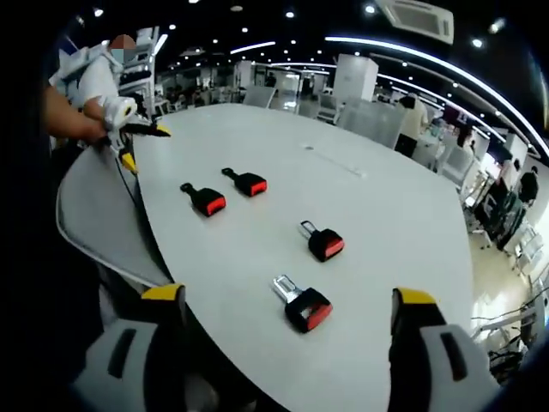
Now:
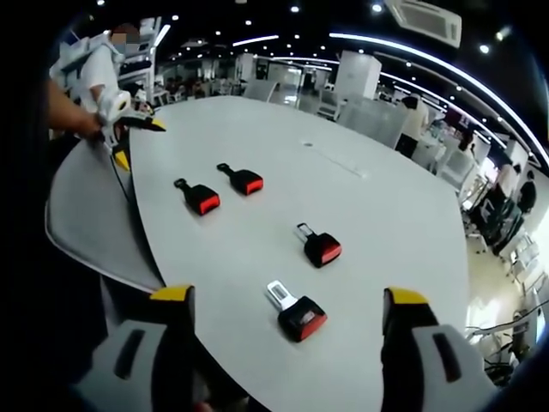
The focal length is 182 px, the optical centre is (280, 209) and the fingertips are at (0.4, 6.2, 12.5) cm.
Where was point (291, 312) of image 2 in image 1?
[297, 304]
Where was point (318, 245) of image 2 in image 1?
[321, 241]
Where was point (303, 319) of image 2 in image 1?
[309, 310]
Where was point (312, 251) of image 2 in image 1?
[316, 247]
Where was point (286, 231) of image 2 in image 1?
[290, 229]
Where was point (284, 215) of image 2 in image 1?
[288, 215]
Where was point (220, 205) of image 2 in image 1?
[226, 206]
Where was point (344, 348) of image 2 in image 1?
[351, 338]
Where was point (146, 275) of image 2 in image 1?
[154, 272]
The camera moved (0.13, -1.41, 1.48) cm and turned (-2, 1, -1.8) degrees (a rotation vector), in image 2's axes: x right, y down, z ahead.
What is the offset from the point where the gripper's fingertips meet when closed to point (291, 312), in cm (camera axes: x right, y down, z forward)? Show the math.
Match in image 1: (297, 304)
Lens distortion: too large to triangulate
Estimated depth ≈ 19.6 cm
Right of the camera ≈ 1.4 cm
Down from the camera ≈ 12.6 cm
Offset = (right, down, depth) - fingertips = (1.4, 12.6, 19.6) - (0.4, 6.2, 12.5) = (1.0, 6.4, 7.1) cm
Between the fingers? no
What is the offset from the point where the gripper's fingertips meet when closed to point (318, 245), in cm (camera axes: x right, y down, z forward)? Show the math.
Match in image 1: (321, 241)
Lens distortion: small
With the camera's turn undone = (321, 241) rotated by (2, -1, 1.8) degrees = (317, 236)
Disparity in y = 236 - 245 = -9 px, too small to triangulate
Estimated depth ≈ 27.7 cm
Right of the camera ≈ 6.0 cm
Down from the camera ≈ 5.7 cm
Offset = (right, down, depth) - fingertips = (6.0, 5.7, 27.7) - (0.4, 6.2, 12.5) = (5.6, -0.5, 15.2) cm
Between the fingers? no
